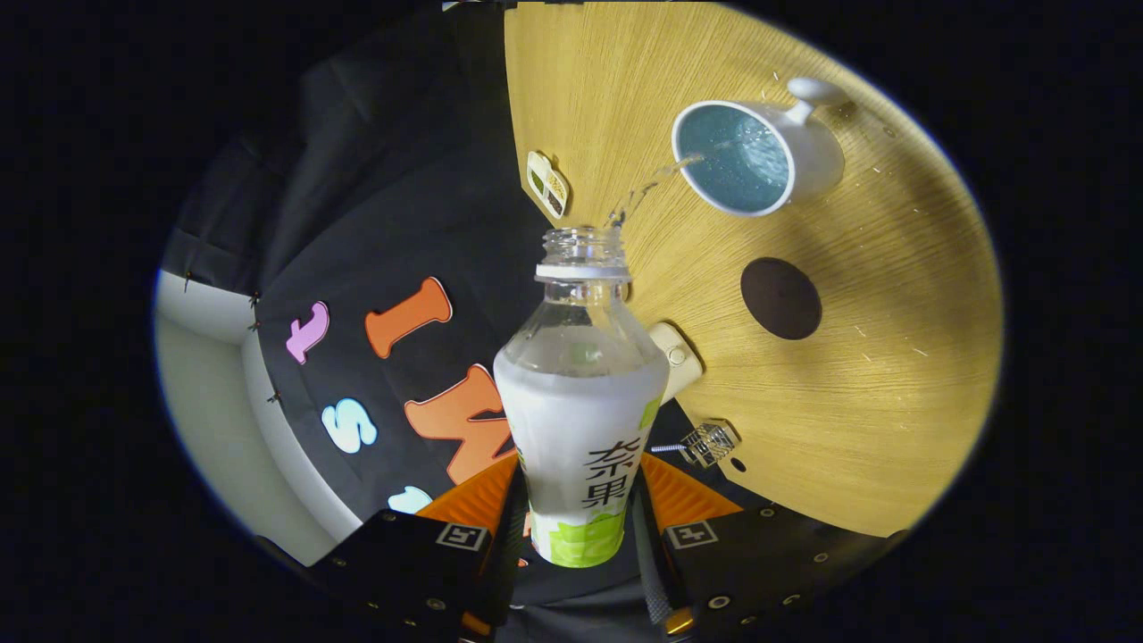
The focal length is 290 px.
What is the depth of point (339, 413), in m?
0.71
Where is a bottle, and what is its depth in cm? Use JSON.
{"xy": [579, 402], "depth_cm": 7.9}
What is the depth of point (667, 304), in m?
0.49
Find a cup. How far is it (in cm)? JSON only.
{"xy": [746, 156], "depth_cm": 17.4}
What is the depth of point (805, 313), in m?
0.24
